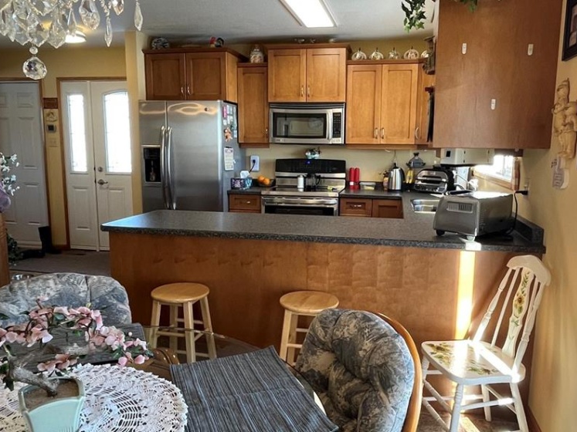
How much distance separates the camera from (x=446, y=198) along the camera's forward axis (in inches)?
95.4

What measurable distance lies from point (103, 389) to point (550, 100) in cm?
228

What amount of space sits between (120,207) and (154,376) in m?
4.75

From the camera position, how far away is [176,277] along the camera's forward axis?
2.75 metres

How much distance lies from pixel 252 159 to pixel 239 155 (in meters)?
0.30

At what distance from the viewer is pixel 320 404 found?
4.17ft

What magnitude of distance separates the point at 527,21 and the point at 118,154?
476 centimetres

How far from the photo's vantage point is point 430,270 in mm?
2397

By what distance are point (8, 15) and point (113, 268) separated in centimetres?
144

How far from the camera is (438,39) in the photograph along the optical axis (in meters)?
2.34

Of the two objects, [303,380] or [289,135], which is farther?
[289,135]

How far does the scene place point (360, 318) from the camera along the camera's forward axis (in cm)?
143

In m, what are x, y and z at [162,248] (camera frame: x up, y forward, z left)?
(-0.19, 2.75, 0.75)

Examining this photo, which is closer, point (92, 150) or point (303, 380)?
point (303, 380)

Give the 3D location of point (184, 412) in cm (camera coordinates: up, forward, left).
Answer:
(-50, 117, 26)

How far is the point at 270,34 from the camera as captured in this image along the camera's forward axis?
471cm

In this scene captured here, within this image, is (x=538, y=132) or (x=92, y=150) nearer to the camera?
(x=538, y=132)

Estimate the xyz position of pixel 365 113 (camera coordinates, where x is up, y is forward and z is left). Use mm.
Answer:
(1064, 4733, -804)

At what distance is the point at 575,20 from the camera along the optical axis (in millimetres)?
1937

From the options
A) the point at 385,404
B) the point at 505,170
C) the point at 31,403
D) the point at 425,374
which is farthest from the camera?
the point at 505,170

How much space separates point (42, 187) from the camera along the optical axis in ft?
19.2

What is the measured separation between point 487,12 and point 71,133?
5052mm

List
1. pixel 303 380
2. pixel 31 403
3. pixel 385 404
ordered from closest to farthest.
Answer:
1. pixel 31 403
2. pixel 385 404
3. pixel 303 380
